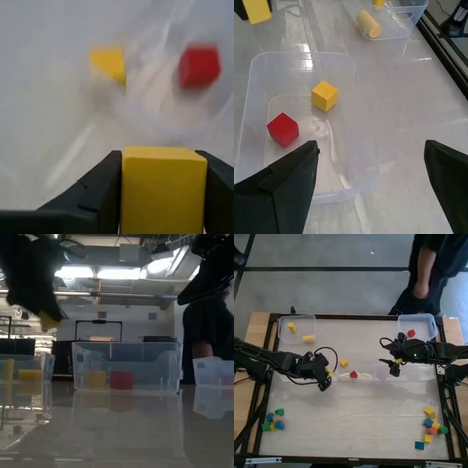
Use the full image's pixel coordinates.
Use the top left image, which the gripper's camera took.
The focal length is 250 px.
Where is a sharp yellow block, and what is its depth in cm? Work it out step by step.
Pixel: (163, 194)
Endpoints: (121, 193), (205, 196)
Size in the image = √((205 - 121)² + (196 - 193)²) = 84 px
Actual size ≈ 2.8 cm
Depth = focal length · actual size / size in the image = 250 · 2.8 / 84 = 8.3 cm
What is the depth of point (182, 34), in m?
0.273
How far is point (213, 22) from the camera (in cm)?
28.0
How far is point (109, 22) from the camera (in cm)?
27.3
